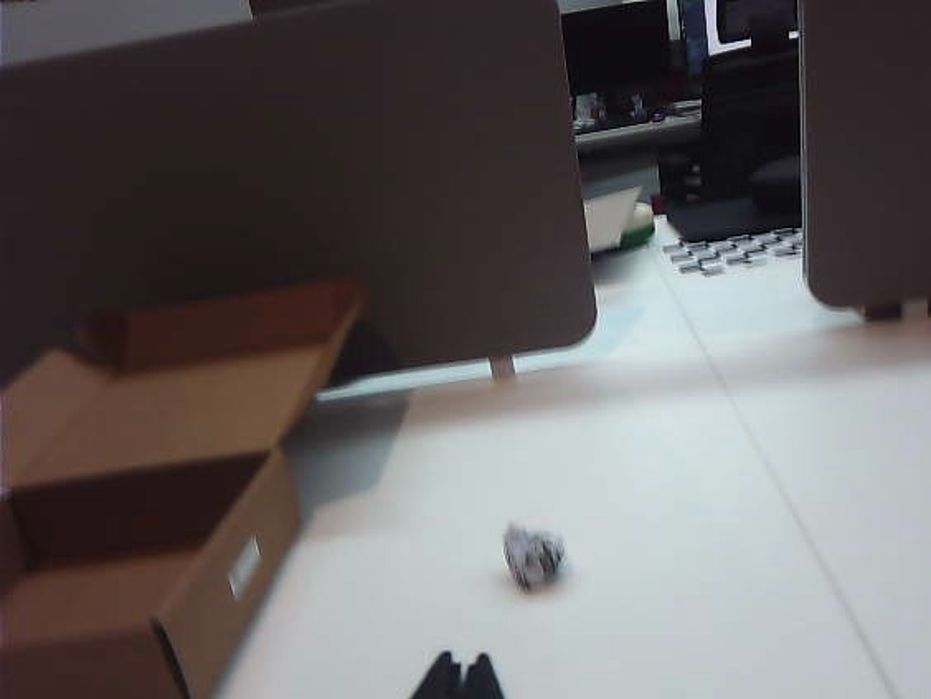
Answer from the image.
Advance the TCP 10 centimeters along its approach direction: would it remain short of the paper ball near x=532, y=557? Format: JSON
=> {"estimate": true}
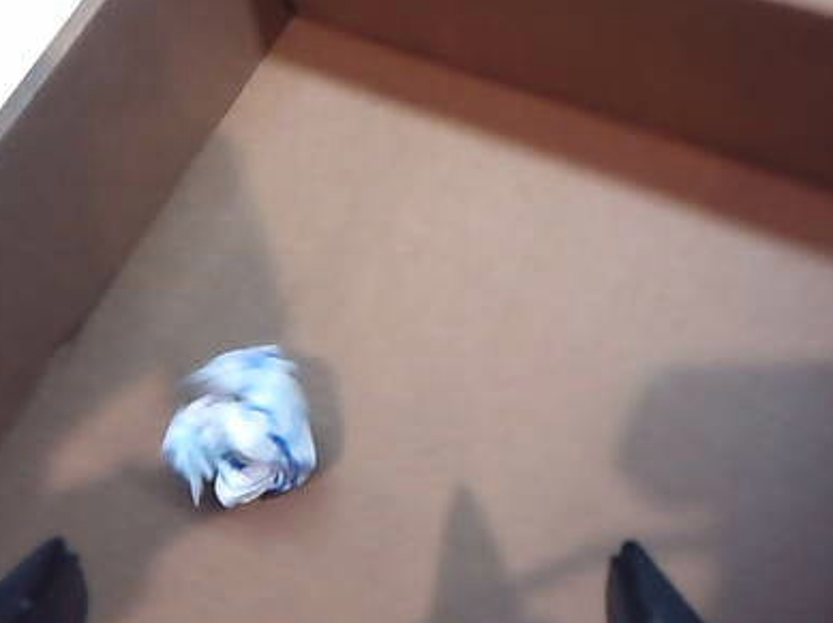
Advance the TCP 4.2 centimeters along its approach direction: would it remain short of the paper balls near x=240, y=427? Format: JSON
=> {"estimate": true}
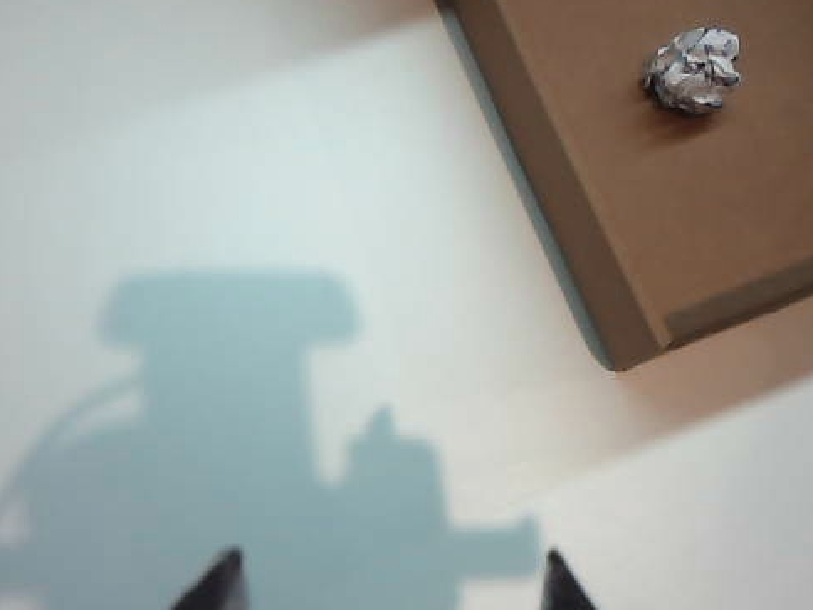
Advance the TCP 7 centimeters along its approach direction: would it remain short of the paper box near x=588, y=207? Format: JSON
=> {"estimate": true}
